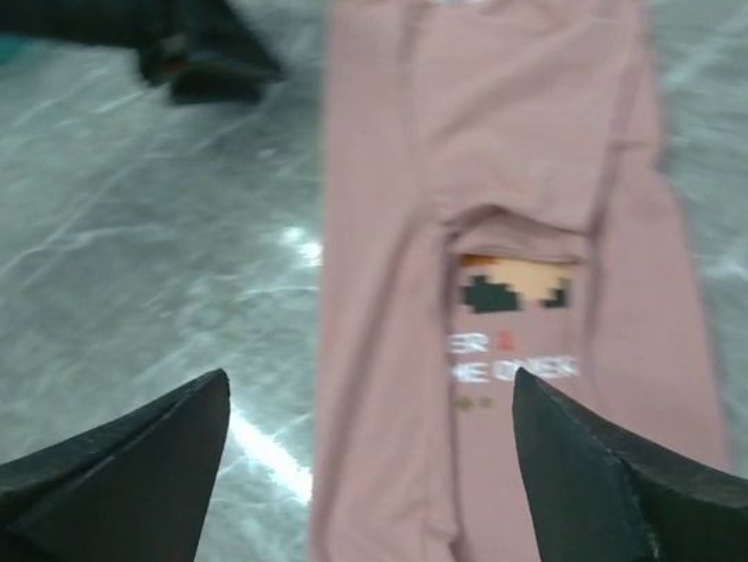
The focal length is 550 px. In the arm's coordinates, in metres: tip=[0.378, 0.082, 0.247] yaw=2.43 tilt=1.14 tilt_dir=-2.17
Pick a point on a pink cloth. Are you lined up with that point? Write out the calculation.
Pink cloth: at (495, 128)
Going straight down, the gripper lands at: (469, 427)
Gap right in the picture ≈ 0.028 m
Gap up in the picture ≈ 0.222 m
Picture right, in the arm's axes = (cos(yaw), sin(yaw)) = (cos(2.43), sin(2.43)) = (-0.757, 0.653)
Picture up, in the arm's axes = (-sin(yaw), cos(yaw)) = (-0.653, -0.757)
Move = gap right · picture right + gap up · picture up = 0.028 · (-0.757, 0.653) + 0.222 · (-0.653, -0.757) = (-0.166, -0.150) m
Goal = tip + move = (0.378, 0.082) + (-0.166, -0.150) = (0.212, -0.068) m
Length of the move = √((-0.166)² + (-0.150)²) = 0.224 m
Lined up (within 0.02 m)? 0.224 ≥ 0.02, so no
